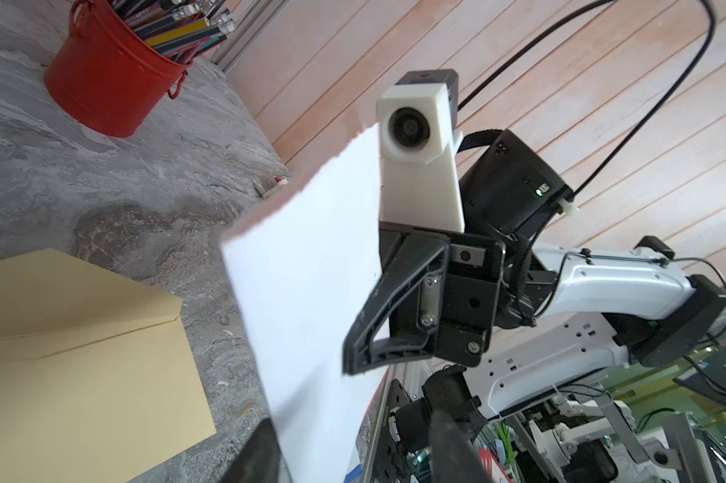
Operator: Estimate depth: the envelope near (50, 396). Answer in centimetres.
Robot: 21.2 centimetres
Operator: What's the horizontal offset of the envelope near (50, 396) from the tool tip in this view in centimetres?
Robot: left: 19.8 centimetres
